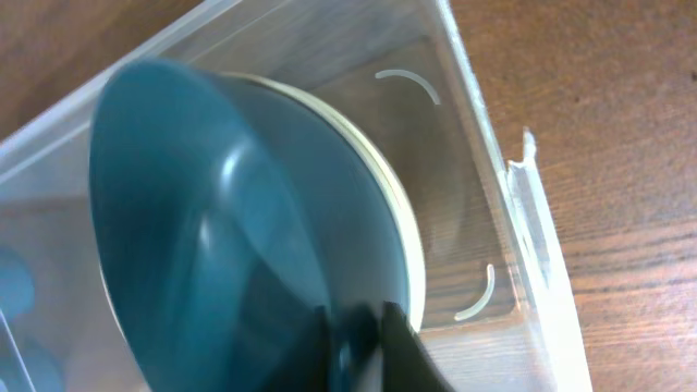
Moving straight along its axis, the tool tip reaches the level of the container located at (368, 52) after 14 cm.
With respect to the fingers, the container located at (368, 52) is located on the right.
